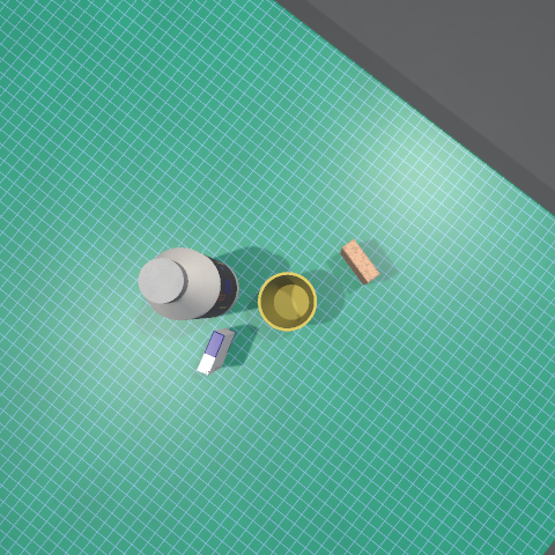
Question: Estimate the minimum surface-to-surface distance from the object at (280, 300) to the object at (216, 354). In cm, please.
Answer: 3.5

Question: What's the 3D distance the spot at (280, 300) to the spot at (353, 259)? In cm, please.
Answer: 9.1

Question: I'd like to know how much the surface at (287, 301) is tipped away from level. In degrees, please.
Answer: 0

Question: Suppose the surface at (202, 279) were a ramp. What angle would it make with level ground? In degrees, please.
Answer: 67

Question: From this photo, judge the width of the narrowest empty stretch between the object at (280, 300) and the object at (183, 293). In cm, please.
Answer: 2.6

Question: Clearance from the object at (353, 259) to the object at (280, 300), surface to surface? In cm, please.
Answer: 4.0

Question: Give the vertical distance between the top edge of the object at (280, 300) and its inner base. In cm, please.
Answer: 6.3

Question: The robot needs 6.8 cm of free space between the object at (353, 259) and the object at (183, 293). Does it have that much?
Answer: Yes

